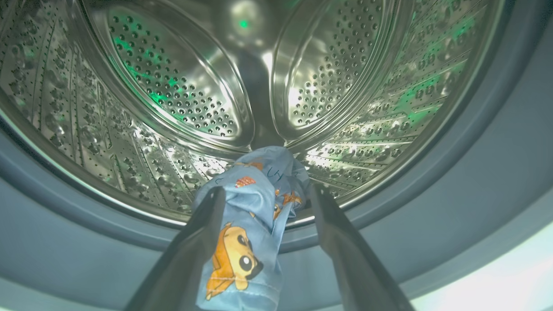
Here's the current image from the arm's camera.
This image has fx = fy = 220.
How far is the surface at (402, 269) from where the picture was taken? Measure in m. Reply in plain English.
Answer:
Depth: 0.128 m.
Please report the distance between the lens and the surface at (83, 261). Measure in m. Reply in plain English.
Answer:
Roughly 0.134 m from the viewpoint.
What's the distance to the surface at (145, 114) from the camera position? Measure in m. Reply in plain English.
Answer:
It's 0.384 m away.
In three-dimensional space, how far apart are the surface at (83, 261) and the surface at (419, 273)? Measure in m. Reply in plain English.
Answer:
Around 0.207 m.
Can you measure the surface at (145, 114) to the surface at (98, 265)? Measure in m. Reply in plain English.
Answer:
0.305 m or so.
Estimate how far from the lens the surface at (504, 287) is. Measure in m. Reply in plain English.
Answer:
I'd estimate 0.126 m.
